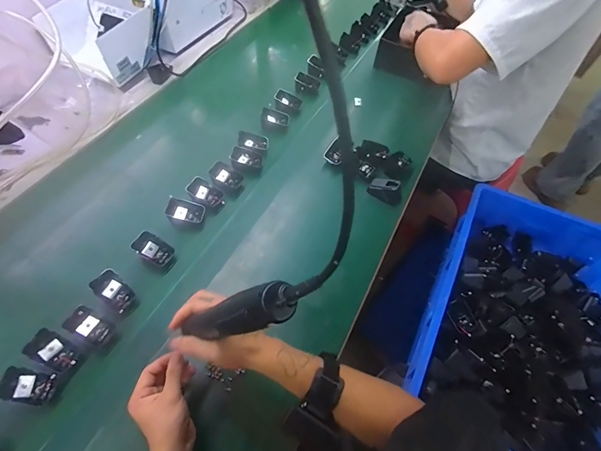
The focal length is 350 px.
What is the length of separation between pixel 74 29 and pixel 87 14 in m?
0.051

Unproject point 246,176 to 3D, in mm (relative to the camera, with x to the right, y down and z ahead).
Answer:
(-118, -107, 749)

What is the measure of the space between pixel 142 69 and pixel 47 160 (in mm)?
344

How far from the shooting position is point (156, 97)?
914 millimetres

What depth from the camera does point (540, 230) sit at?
98.2 cm

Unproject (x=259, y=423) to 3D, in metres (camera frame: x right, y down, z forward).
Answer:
(-0.059, 0.286, 0.500)

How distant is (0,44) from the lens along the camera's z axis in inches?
30.43

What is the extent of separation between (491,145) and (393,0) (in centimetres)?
52.8

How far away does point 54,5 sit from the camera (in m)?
0.876

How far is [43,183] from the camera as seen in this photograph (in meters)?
0.725

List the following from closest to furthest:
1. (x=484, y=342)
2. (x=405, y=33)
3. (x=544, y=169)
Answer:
(x=484, y=342)
(x=405, y=33)
(x=544, y=169)

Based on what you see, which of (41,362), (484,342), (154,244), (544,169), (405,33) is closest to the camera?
(41,362)

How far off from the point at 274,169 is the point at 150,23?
1.596 ft

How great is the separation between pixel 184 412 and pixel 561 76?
1.004 metres

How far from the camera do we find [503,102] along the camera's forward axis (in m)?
0.859

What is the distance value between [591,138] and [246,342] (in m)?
1.659

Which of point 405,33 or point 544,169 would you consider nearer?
point 405,33

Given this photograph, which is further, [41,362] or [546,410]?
[546,410]

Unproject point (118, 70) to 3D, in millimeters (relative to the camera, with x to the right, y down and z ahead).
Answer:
(-449, -382, 853)

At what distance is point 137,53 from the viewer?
87.8 cm

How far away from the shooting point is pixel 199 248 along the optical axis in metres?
0.658

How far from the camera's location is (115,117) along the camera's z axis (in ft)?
2.682

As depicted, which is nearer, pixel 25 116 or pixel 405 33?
pixel 25 116
